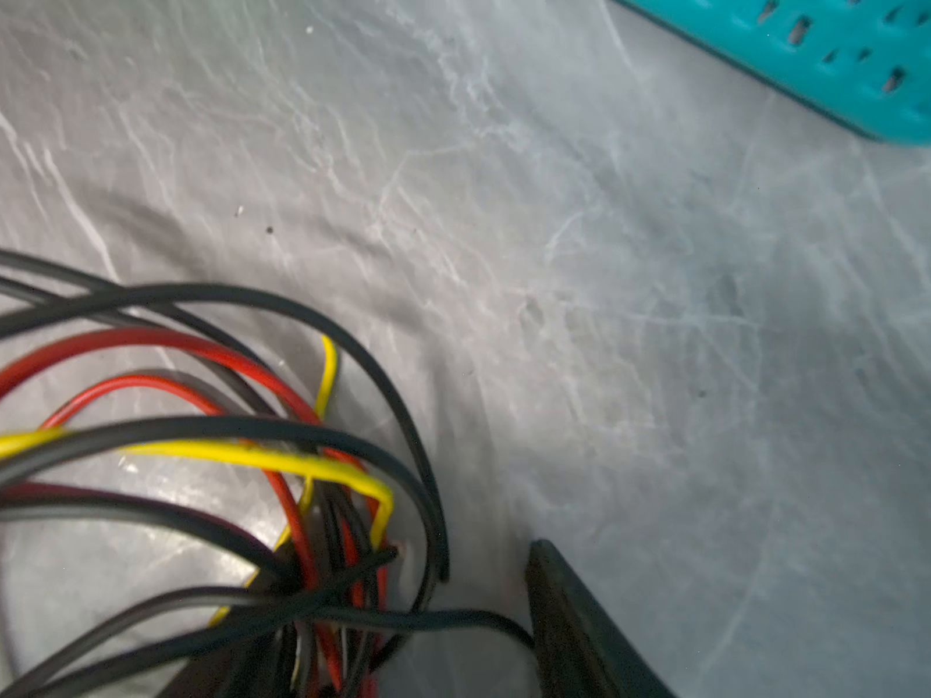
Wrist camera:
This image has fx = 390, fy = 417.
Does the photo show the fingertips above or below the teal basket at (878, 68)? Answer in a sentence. In the photo, the fingertips are below the teal basket at (878, 68).
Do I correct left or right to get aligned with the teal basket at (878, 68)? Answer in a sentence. With the gripper as reference, the teal basket sits to the right.
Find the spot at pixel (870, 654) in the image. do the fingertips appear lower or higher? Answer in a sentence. In the image, the fingertips appear higher than the spot at pixel (870, 654).
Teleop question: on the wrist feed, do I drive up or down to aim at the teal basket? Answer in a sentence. For the jaws to point directly at the teal basket, the camera frame direction is up.
